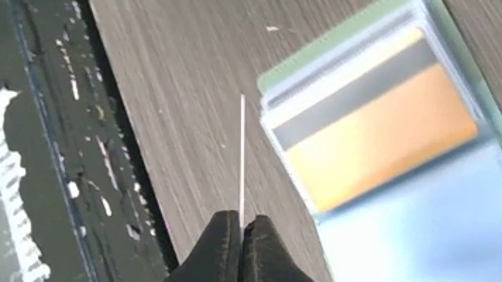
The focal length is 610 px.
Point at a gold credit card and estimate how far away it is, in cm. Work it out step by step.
Location: (377, 117)
Edge pixels: (286, 163), (450, 77)
Size in pixels = √((450 - 286)² + (163 - 77)²) = 185 px
Actual size ≈ 8.7 cm
Distance from the camera = focal length · actual size / size in pixels = 610 · 8.7 / 185 = 28.7 cm
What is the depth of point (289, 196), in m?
0.325
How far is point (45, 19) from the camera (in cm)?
44.4
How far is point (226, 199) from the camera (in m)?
0.347
